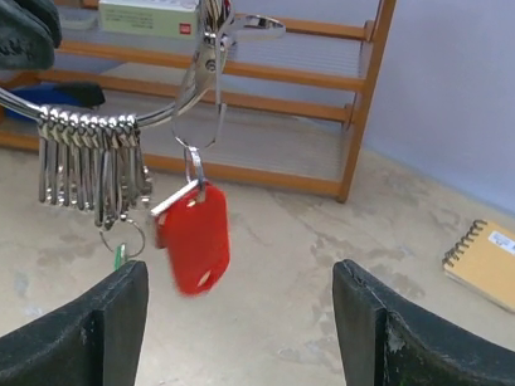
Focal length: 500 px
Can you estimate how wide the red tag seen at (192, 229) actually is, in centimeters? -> Roughly 1.9 cm.
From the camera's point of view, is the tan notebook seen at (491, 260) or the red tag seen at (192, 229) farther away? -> The tan notebook.
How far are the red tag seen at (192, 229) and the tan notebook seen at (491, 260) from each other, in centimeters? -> Roughly 47.6 cm.
